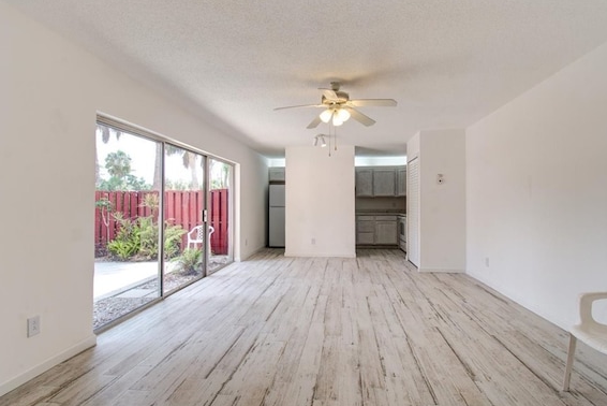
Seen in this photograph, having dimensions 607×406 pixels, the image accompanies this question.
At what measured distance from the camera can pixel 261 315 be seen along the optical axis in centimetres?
322

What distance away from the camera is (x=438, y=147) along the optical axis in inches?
197

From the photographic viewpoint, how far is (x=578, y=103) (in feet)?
8.07

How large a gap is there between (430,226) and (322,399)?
3.89 meters

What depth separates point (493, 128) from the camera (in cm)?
396

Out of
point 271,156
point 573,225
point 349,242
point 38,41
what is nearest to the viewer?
point 38,41

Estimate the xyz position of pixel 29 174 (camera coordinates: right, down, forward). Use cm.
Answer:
(-180, -19, 208)

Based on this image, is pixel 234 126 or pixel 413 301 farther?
pixel 234 126

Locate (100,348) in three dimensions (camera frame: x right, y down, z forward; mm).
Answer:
(-1630, 1169, 2540)

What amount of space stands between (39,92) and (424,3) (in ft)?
8.50

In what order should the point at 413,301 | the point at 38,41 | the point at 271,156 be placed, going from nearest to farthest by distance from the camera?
the point at 38,41 → the point at 413,301 → the point at 271,156

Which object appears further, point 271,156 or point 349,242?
point 271,156

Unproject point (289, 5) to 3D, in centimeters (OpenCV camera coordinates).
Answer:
(-9, -121, 184)

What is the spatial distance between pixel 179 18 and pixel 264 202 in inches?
242

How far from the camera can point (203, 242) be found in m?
4.93

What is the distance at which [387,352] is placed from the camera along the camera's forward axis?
7.76 feet

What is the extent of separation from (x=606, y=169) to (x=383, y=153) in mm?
5176

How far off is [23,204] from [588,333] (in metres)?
3.53

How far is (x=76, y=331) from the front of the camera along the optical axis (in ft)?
8.05

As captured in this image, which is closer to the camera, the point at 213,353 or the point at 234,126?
the point at 213,353

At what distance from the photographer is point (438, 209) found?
5.02m

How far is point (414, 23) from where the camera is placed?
6.48 ft

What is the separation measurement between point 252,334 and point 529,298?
2951 millimetres
